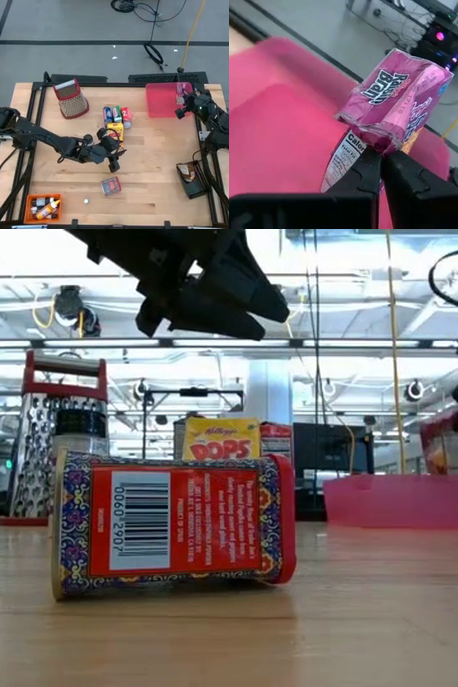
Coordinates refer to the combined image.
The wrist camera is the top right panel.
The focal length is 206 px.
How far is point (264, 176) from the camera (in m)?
0.212
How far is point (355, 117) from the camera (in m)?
0.098
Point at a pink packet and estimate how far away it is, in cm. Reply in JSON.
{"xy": [391, 101], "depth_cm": 9.9}
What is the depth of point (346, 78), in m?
0.253
